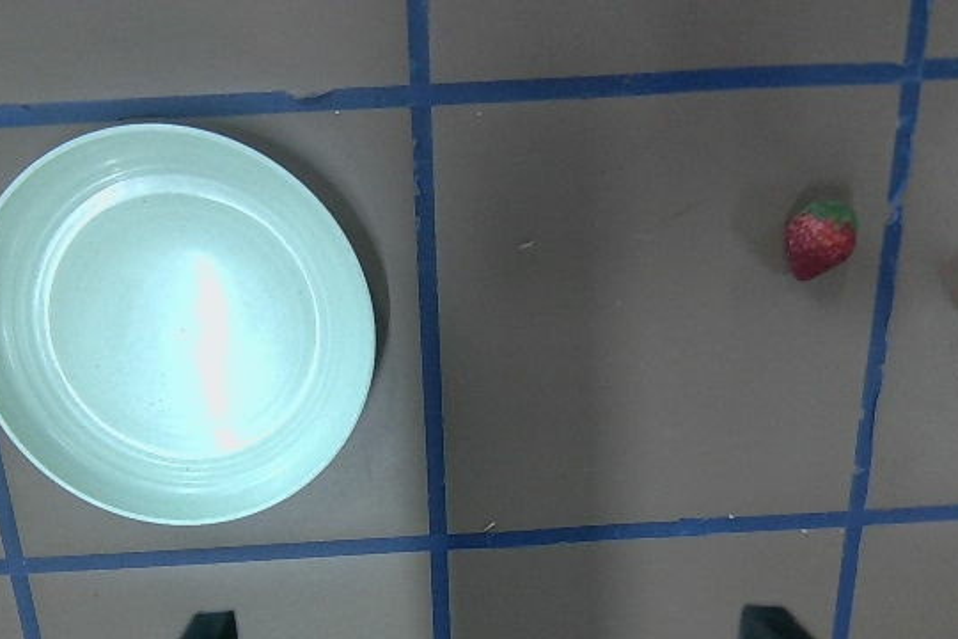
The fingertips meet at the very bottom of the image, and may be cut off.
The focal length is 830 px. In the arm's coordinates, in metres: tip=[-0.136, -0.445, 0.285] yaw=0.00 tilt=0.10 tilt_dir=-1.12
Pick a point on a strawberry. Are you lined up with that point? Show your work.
Strawberry: pixel (822, 231)
Spot straight below the gripper: (437, 338)
Gap right in the image: about 0.184 m
Gap up in the image: about 0.053 m
Image right, in the arm's axes = (cos(yaw), sin(yaw)) = (cos(0.00), sin(0.00)) = (1.000, 0.000)
Image up, in the arm's axes = (-sin(yaw), cos(yaw)) = (0.000, 1.000)
Move = gap right * image right + gap up * image up = 0.184 * (1.000, 0.000) + 0.053 * (0.000, 1.000) = (0.184, 0.053) m
Target = tip + move = (-0.136, -0.445) + (0.184, 0.053) = (0.048, -0.392) m
Distance to move = sqrt(0.184^2 + 0.053^2) = 0.191 m
Lined up (within 0.02 m)? 0.191 >= 0.02, so no
